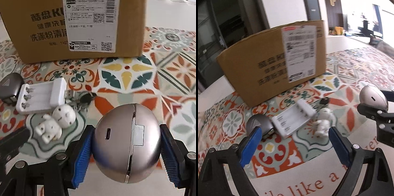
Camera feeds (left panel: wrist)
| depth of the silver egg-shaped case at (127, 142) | 9.2 centimeters |
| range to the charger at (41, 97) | 20.5 centimeters |
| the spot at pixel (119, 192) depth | 12.4 centimeters |
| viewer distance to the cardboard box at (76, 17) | 18.0 centimeters |
